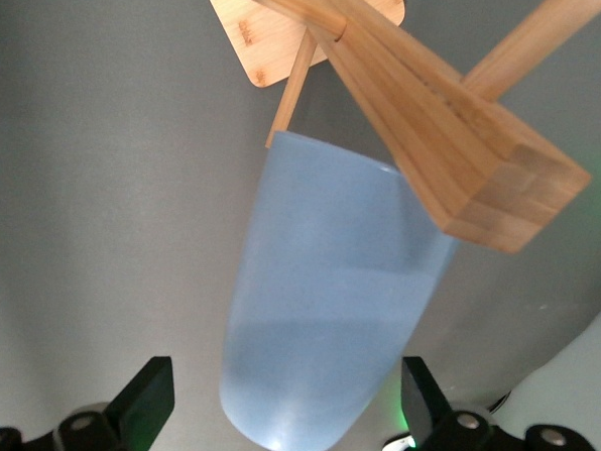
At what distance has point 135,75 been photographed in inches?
14.74

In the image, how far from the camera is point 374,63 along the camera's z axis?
0.431ft

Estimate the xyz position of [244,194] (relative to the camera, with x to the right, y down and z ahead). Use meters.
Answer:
(-0.069, -0.038, 0.484)

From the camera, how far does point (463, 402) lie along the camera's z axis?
1029 millimetres

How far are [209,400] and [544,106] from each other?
2.597 ft

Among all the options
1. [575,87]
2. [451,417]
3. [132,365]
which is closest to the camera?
[451,417]

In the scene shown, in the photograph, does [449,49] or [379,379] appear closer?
[379,379]

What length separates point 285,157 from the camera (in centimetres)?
12.5

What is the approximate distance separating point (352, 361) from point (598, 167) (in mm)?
588

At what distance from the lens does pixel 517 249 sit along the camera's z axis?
92 millimetres

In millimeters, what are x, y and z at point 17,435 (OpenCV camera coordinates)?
(-74, 55, 101)

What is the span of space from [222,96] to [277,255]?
0.316m

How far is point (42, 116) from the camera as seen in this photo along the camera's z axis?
388 millimetres

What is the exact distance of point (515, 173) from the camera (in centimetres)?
7.8

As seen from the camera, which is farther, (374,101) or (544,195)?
(374,101)

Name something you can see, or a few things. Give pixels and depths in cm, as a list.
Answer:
- cup (328,311): 12.1 cm

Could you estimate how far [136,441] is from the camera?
122 millimetres

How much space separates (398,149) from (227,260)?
472 millimetres
